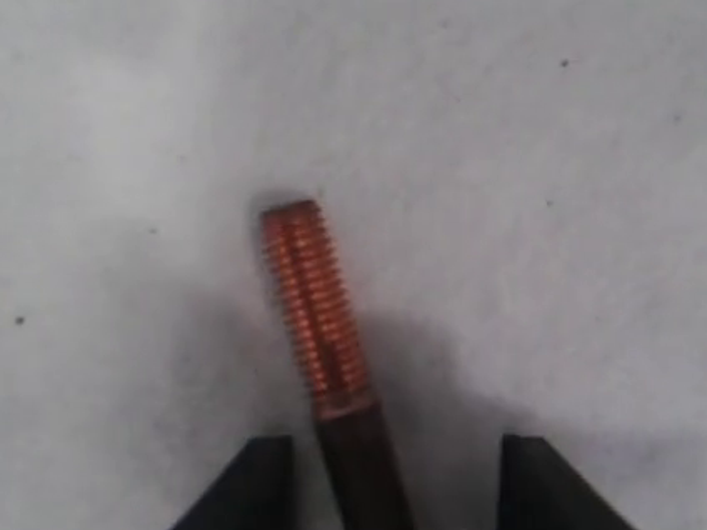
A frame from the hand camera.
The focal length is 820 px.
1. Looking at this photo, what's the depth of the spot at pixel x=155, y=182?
Looks like 12.9 centimeters.
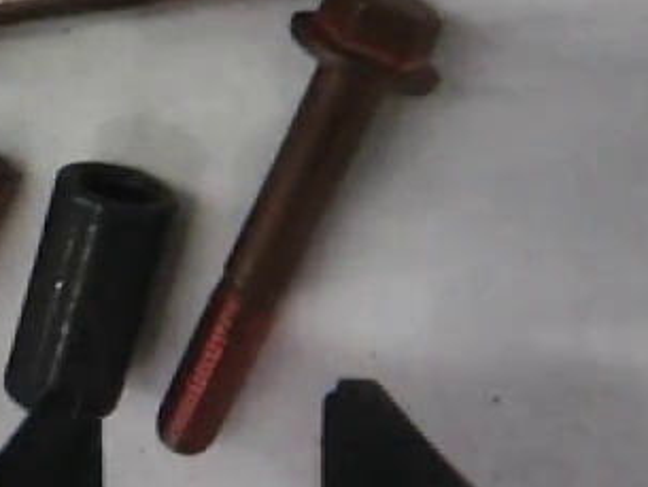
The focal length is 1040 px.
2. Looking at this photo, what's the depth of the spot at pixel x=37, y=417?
Looks like 10.5 centimeters.
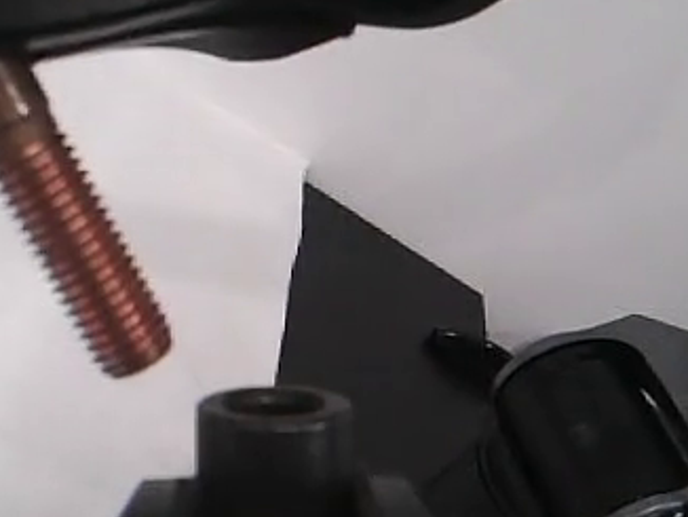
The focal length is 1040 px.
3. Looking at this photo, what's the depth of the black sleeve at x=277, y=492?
Looks like 10.4 centimeters.
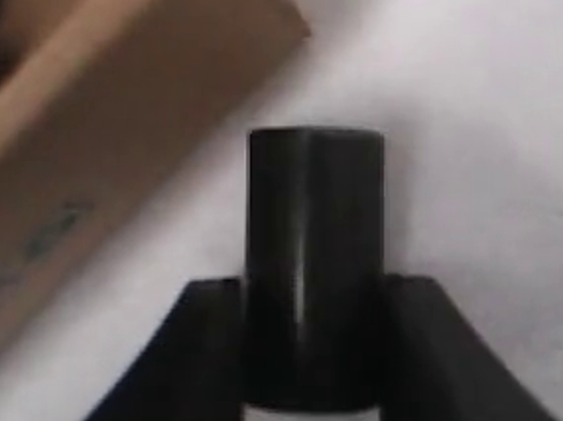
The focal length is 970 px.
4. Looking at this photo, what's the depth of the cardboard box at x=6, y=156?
Looks like 10.2 centimeters.
